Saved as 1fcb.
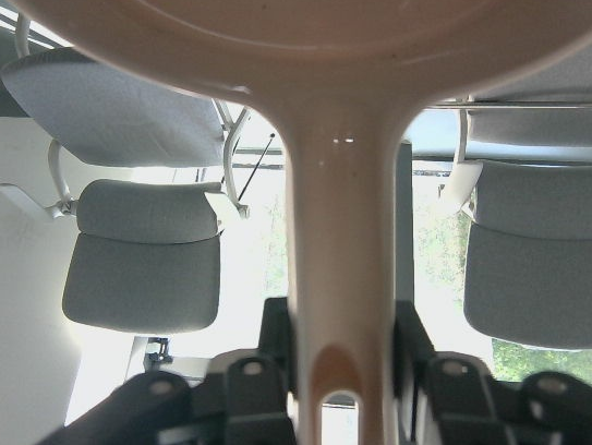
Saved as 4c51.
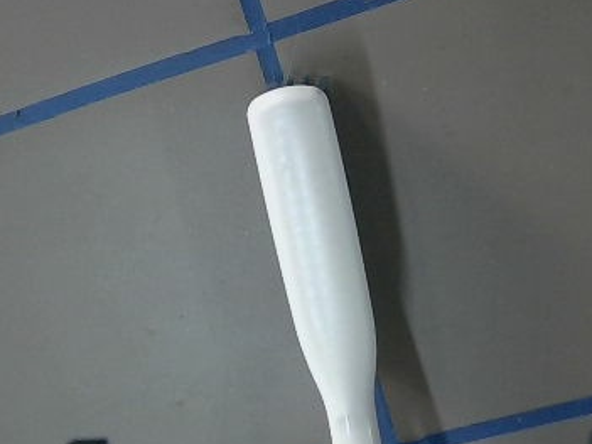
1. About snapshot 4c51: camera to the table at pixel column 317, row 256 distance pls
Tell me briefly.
360mm.
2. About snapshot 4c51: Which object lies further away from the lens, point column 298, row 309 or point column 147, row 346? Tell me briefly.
Looks like point column 147, row 346.
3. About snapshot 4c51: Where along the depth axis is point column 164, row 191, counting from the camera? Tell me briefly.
That's 417mm.
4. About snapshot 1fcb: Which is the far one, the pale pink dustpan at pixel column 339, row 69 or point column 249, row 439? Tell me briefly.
The pale pink dustpan at pixel column 339, row 69 is further.
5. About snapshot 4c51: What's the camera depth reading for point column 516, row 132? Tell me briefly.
Point column 516, row 132 sits about 390mm away.
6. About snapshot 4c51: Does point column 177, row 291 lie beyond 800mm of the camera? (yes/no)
no
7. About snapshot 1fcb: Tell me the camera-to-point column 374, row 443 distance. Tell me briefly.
It's about 136mm away.
